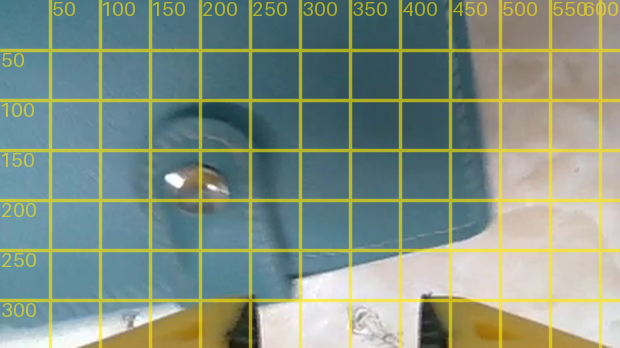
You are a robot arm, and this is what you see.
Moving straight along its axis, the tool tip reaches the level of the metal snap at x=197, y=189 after 3 cm.
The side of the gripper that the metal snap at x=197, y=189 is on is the left.
